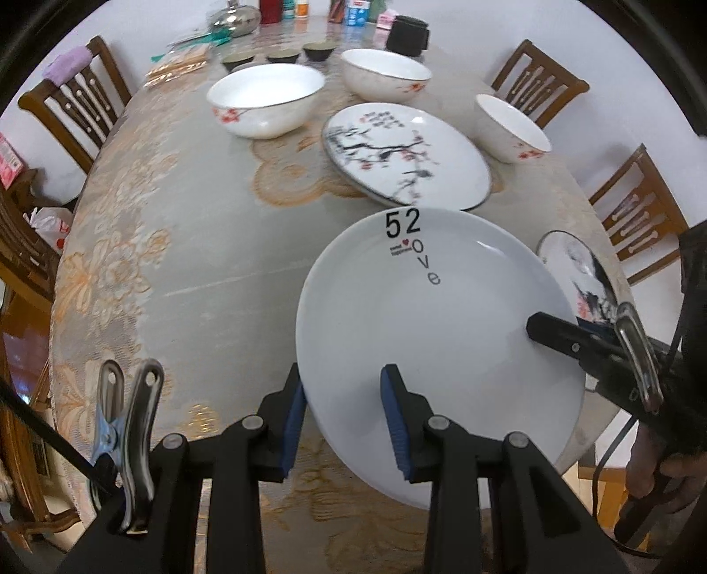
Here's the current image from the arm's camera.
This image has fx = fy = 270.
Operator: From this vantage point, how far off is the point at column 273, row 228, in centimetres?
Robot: ~21.6 cm
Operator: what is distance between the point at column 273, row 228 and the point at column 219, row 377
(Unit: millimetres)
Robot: ~127 mm
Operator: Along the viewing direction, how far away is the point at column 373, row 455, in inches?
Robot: ~4.3 in
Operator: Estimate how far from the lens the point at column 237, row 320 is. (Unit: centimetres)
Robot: ~18.7 cm
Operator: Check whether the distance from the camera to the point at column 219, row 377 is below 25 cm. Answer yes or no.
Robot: yes
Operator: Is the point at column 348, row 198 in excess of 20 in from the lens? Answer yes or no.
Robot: no
